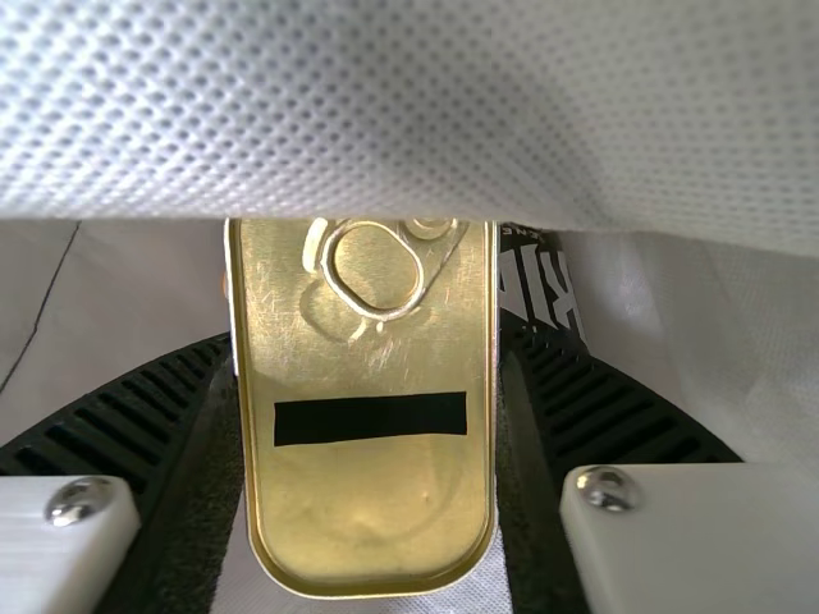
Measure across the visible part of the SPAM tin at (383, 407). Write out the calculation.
Actual span ≈ 5.2 cm
Edges: (242, 407), (492, 407)
Span in pixels = 492 − 242 = 250 px
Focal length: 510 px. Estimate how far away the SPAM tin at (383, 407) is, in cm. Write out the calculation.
Depth = focal length × actual span ÷ span in pixels = 510 × 5.2 ÷ 250 = 10.6 cm
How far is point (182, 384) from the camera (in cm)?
9.6
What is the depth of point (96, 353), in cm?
24.0
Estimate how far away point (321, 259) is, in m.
0.101
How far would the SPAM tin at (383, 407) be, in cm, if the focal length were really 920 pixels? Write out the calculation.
Depth = focal length × actual span ÷ span in pixels = 920 × 5.2 ÷ 250 = 19.1 cm
